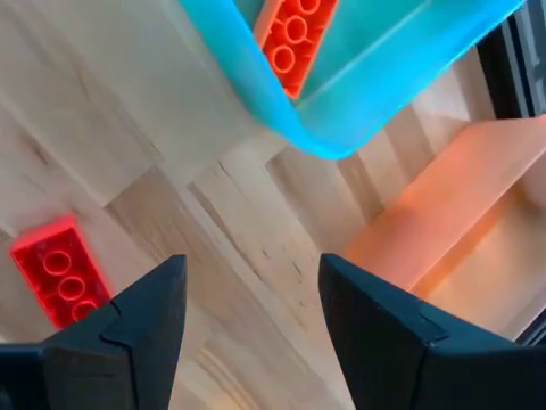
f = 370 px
Reading across the image the way English is read, which one comes later, the small orange studded plastic brick @ [295, 21] or the red block @ [51, 255]?
=> the small orange studded plastic brick
For someone being photographed and looking back at this camera, is the red block @ [51, 255] on their right or left?
=> right
